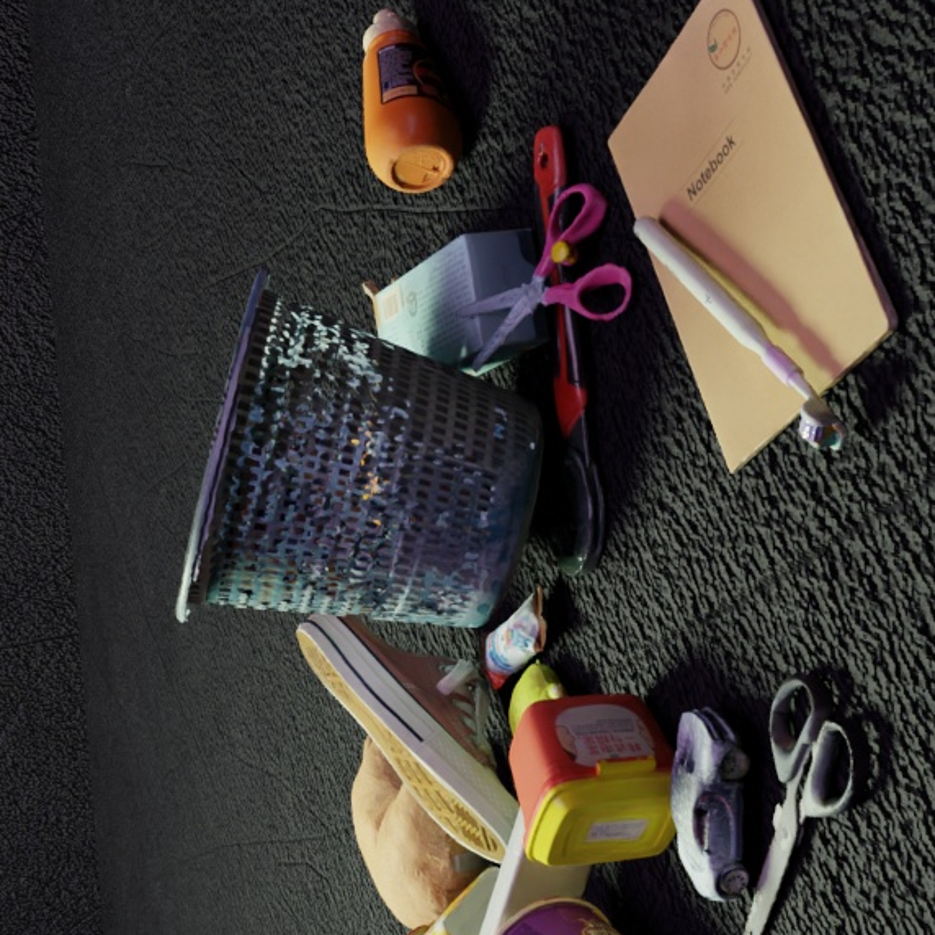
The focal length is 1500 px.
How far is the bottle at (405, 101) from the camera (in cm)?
104.9
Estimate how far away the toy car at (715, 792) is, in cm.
79.1
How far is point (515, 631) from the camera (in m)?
0.986
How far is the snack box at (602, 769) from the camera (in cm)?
85.3
